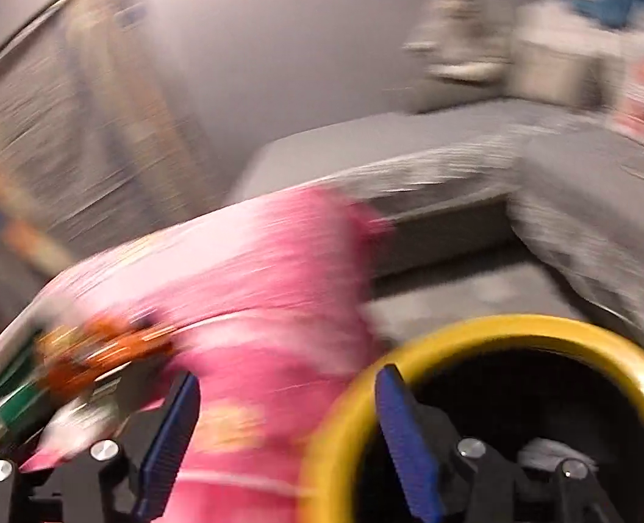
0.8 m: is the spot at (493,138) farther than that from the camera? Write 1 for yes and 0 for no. 1
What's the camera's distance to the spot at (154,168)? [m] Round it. The spot at (154,168) sits 1.51 m from the camera.
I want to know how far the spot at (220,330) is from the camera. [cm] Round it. The camera is separated from the spot at (220,330) by 36 cm.
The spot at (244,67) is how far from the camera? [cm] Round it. From the lens, the spot at (244,67) is about 180 cm away.
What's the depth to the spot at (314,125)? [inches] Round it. The range from the camera to the spot at (314,125) is 78 in.
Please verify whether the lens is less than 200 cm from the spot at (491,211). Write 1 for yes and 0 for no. 1
